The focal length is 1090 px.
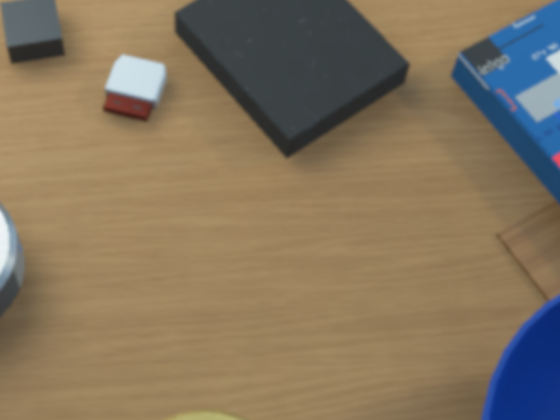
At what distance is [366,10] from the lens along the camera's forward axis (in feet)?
2.343

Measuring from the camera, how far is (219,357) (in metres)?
0.594

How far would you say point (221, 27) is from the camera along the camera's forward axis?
674 millimetres

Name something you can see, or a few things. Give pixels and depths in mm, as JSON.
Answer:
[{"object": "box", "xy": [290, 49], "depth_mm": 669}]

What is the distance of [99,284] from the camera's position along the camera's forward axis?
610 millimetres

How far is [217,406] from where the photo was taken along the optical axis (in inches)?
22.85

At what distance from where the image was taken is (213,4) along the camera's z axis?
0.682 metres
